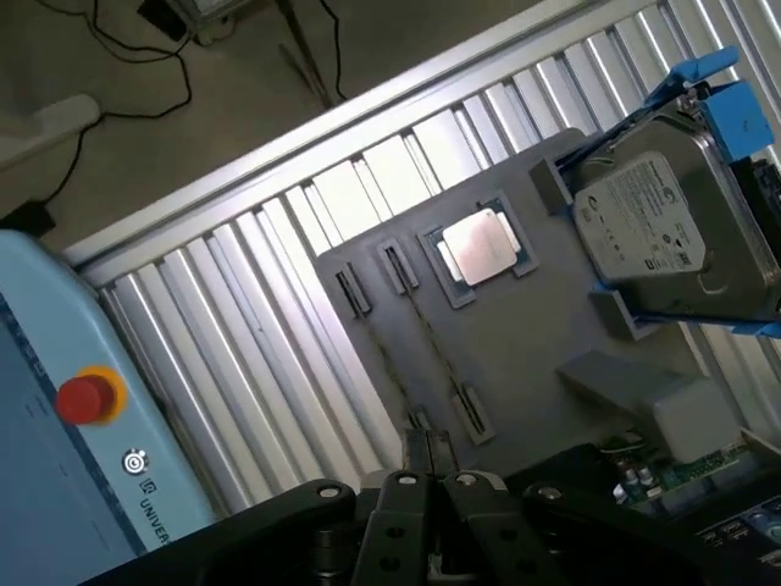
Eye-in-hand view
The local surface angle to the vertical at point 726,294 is 1 degree.
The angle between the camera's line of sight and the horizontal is 89 degrees.
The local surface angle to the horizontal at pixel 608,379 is 86 degrees.
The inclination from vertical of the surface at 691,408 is 85 degrees.
